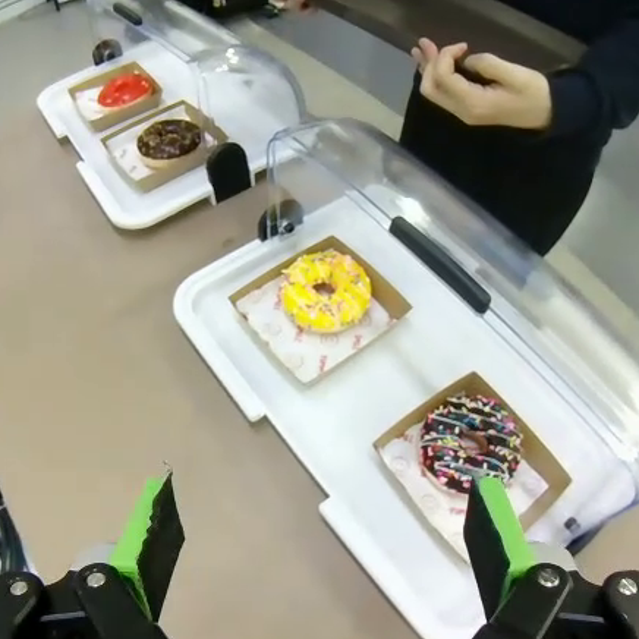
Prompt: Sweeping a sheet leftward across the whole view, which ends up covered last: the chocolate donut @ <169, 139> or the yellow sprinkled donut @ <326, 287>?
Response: the chocolate donut

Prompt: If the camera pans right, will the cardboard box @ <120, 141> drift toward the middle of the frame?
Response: no

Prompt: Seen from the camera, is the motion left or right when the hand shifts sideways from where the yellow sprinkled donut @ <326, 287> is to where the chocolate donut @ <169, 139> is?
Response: left

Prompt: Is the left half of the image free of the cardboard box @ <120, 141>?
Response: no

